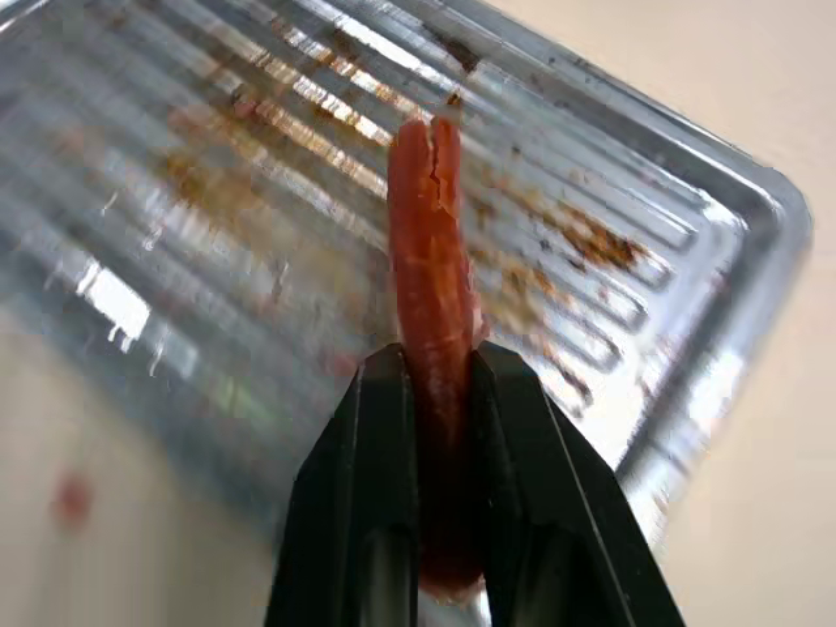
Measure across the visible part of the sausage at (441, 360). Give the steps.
Actual span ≈ 8.4 cm
Opposite edges: (418, 120), (464, 589)
Apparent span = √((464 - 418)² + (589 - 120)²) = 471 px
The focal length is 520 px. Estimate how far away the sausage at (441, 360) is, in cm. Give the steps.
Distance from the camera = focal length · actual span / apparent span = 520 · 8.4 / 471 = 9.3 cm
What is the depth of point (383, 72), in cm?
15.2
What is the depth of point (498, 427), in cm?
6.7
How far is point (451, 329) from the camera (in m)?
0.084
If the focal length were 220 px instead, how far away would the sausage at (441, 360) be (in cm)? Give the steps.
Distance from the camera = focal length · actual span / apparent span = 220 · 8.4 / 471 = 3.9 cm
